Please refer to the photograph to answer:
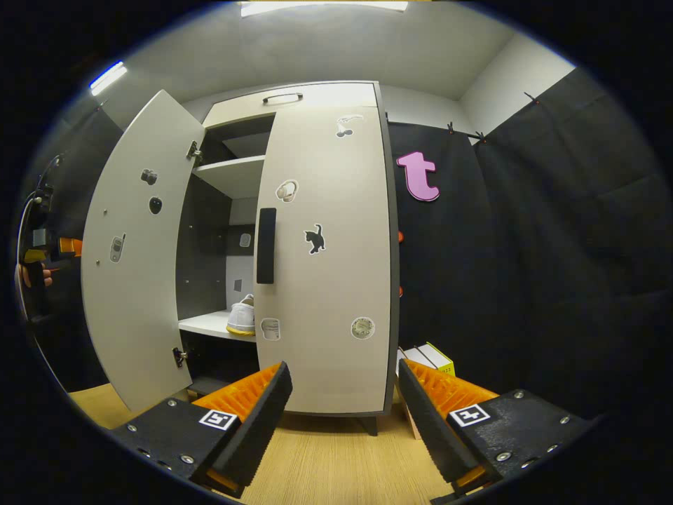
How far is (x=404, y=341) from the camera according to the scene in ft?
2.798

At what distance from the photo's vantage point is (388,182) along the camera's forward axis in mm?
421

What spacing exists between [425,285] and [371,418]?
0.626m

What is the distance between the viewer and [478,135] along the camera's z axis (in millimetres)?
974

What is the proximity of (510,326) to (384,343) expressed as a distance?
0.755 metres

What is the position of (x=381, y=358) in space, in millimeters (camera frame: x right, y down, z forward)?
(87, 233, 383)

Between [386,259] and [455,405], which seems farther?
[386,259]

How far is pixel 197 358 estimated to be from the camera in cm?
50.8

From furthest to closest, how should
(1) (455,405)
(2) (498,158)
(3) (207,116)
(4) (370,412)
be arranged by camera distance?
(2) (498,158), (3) (207,116), (4) (370,412), (1) (455,405)

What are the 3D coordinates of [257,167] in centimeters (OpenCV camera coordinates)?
(-21.2, -25.8, 53.8)

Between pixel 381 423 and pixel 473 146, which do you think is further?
pixel 473 146

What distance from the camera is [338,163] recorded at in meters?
0.429

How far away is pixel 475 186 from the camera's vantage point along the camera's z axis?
915 millimetres

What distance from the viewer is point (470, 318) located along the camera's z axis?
821 millimetres

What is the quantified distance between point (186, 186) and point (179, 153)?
106 millimetres

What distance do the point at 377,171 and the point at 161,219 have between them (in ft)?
1.659

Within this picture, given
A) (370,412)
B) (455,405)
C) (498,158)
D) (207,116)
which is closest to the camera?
(455,405)

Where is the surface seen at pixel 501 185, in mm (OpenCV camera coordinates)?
(798, -377, 827)

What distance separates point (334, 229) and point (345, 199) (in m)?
0.071

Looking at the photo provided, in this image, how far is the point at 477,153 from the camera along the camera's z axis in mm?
995

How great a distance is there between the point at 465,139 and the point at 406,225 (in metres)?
0.750

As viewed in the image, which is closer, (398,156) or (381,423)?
(381,423)

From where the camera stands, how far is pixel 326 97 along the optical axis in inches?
18.58
